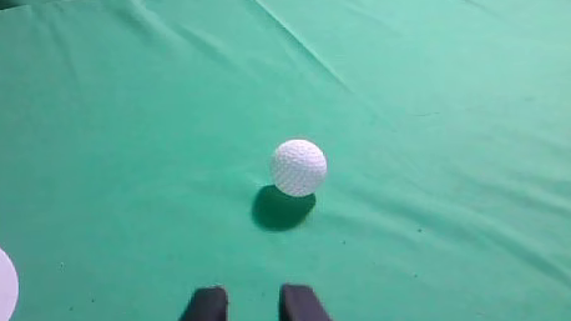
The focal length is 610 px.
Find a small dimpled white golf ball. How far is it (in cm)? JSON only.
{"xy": [299, 167], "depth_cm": 41.0}
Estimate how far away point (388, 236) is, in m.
0.405
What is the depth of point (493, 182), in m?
0.448
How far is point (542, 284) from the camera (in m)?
0.374
